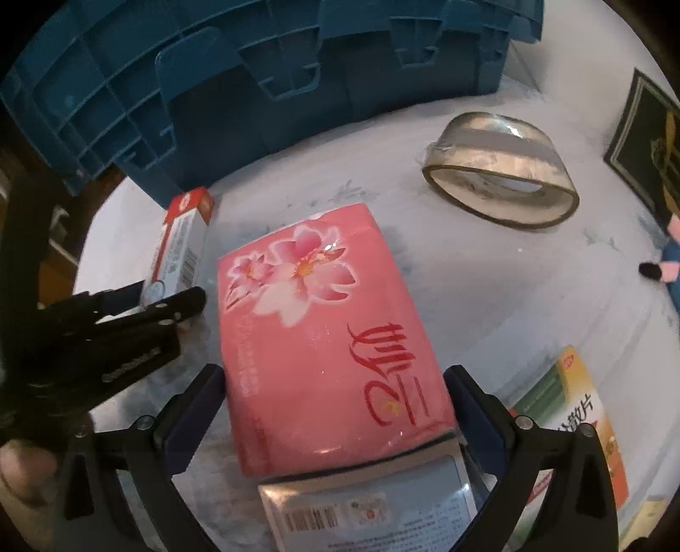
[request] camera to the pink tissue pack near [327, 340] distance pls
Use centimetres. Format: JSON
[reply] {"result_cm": 9.2}
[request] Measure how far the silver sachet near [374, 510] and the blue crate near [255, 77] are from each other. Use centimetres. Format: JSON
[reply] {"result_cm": 25.9}
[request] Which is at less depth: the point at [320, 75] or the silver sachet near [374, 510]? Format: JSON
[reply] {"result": "silver sachet near [374, 510]"}
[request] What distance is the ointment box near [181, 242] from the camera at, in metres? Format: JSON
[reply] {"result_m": 0.176}
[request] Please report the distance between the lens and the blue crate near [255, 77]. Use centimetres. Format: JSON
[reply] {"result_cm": 13.3}
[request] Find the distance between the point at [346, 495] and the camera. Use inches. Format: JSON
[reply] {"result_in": 3.4}
